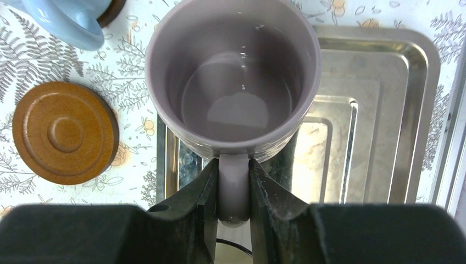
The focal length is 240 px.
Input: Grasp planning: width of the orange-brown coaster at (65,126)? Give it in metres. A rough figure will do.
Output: 0.11
